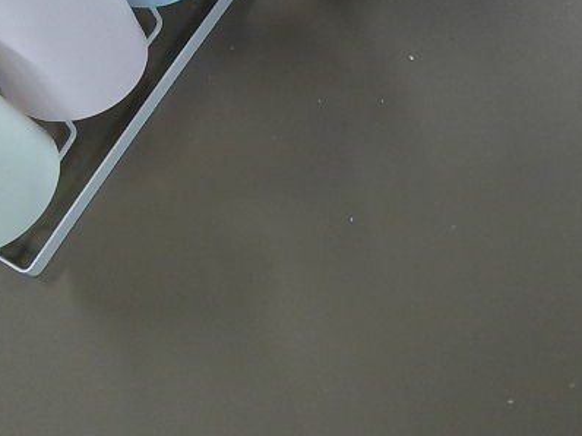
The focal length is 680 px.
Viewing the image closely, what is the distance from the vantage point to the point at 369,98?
0.419 meters

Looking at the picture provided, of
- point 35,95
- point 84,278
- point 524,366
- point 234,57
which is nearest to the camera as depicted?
point 35,95

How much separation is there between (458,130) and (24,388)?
0.293 m

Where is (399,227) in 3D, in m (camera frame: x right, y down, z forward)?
(0.064, 0.006, 0.400)

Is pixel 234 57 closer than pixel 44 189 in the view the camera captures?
No

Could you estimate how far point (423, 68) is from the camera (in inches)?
16.58

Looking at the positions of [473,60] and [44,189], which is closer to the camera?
[44,189]

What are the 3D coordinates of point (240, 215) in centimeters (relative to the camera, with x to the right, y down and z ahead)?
(-3.0, -0.1, 40.7)

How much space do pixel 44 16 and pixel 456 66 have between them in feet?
0.813

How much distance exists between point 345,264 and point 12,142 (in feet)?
0.626

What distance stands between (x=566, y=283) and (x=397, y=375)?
111 mm

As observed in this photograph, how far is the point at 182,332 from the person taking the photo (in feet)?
1.293

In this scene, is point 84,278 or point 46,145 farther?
point 84,278

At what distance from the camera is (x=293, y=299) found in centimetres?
39.4

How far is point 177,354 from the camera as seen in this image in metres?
0.392

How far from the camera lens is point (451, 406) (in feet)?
1.233

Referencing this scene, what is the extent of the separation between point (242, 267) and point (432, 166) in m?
0.129

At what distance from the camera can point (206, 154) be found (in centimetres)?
41.7

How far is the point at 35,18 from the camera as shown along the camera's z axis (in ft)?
0.930

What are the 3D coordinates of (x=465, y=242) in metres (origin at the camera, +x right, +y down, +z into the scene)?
(0.102, 0.014, 0.395)

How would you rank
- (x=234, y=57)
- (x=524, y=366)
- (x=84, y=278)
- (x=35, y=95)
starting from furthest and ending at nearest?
(x=234, y=57) → (x=84, y=278) → (x=524, y=366) → (x=35, y=95)

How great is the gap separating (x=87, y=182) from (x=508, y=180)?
9.99 inches

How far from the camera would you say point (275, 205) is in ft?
1.337
